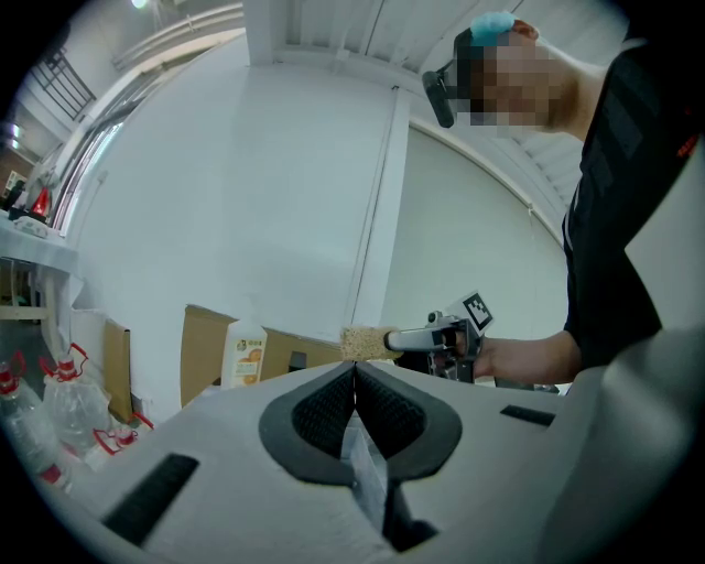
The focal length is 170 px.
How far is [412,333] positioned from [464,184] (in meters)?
1.481

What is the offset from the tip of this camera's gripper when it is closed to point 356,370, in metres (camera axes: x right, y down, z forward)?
(-0.005, 0.005, -0.011)

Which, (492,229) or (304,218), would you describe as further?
(492,229)

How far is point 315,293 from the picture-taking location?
1.884 feet

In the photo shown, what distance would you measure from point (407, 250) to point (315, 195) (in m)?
0.556

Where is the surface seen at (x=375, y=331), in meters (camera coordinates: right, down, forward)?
(0.030, 0.067, 0.211)

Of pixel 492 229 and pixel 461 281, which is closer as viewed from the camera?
pixel 461 281

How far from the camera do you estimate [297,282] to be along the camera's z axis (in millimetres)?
566

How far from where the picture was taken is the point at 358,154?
688 mm

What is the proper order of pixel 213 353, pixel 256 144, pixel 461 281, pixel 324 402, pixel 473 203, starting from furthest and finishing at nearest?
pixel 473 203
pixel 461 281
pixel 256 144
pixel 213 353
pixel 324 402

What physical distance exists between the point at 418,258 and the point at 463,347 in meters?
0.762

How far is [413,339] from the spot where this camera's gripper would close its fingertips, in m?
0.116

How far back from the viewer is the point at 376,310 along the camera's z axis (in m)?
0.588

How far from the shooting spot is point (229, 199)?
1.784 ft

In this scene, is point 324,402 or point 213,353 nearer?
point 324,402

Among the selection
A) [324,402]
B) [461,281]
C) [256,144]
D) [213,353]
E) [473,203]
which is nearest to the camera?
[324,402]

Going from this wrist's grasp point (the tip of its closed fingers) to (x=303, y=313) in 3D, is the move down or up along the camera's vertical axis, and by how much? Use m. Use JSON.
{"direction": "down", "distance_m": 0.062}

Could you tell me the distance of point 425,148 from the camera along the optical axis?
104.8 centimetres

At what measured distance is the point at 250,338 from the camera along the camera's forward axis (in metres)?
0.366

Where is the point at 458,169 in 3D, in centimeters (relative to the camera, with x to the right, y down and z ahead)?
(90.0, -93.9, 110.3)

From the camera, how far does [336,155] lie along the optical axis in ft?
2.177

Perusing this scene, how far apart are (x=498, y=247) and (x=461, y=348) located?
1.429 meters

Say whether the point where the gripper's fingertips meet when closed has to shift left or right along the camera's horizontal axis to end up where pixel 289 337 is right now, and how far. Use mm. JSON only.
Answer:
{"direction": "left", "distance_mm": 214}

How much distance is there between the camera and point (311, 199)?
61.4 centimetres

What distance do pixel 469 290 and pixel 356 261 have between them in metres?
0.855

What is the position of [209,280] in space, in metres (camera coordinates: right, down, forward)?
(-0.519, 0.001, 0.498)

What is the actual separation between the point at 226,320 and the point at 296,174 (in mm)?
630
